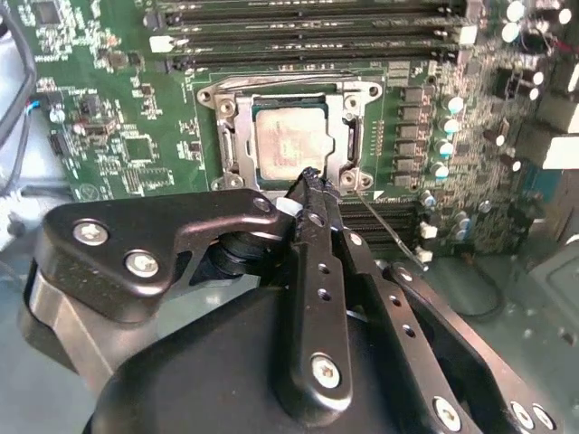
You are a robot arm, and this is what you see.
The range from the camera to the point at [134, 14] is 18 cm.
The z-distance from the camera to the point at [530, 268] is 21 cm.
The depth gap between the point at [327, 198] and the farther point at [526, 231] is 8 cm.
The z-distance from the camera to the point at [446, 251] is 26 cm.
In this image, the depth of the point at [110, 318] is roughly 7 cm.
The depth at the point at [208, 79] is 20 cm.
The point at [446, 251] lies at a distance from the point at [530, 268] of about 6 cm.
